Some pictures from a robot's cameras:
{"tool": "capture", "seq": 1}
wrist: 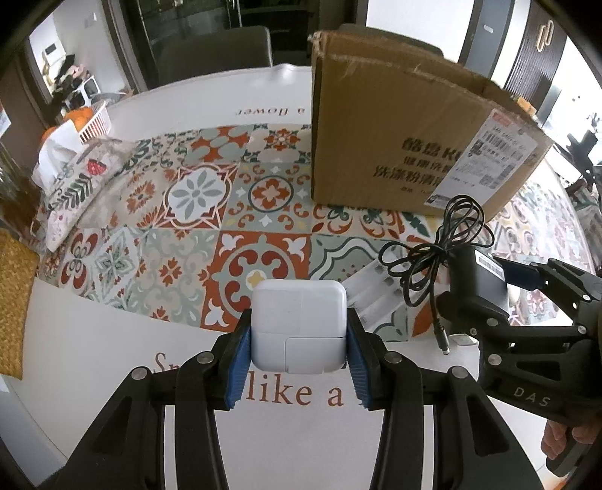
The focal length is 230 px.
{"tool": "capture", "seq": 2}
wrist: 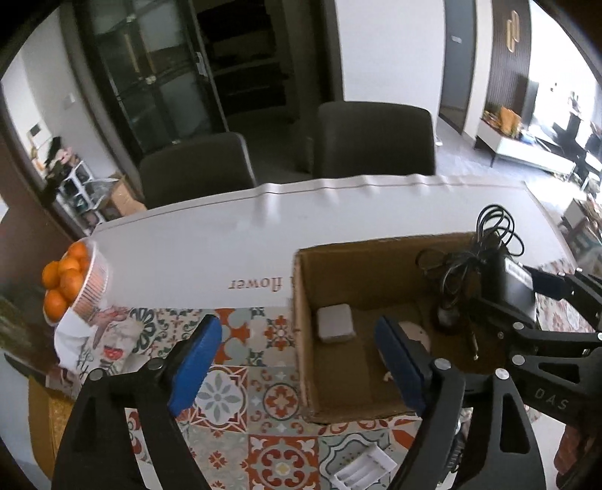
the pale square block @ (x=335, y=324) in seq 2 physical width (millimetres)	47
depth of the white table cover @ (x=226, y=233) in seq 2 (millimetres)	453
